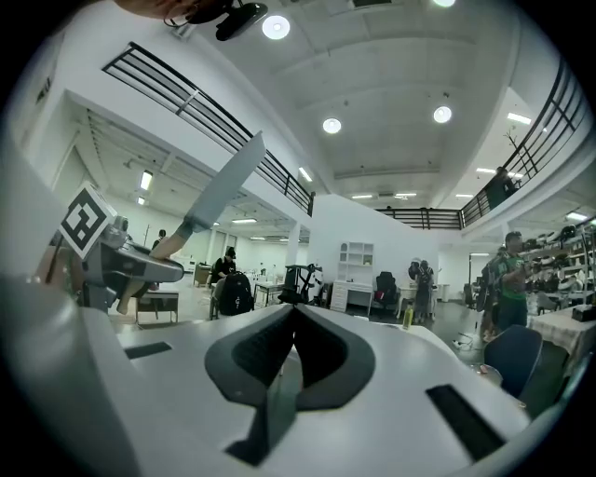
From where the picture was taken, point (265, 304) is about 325.9 cm away.
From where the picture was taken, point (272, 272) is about 710.7 cm away.
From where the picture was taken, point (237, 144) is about 259.4 cm away.
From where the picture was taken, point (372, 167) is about 616.5 cm away.
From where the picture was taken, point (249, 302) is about 147.8 cm away.
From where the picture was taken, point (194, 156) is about 175.7 cm away.
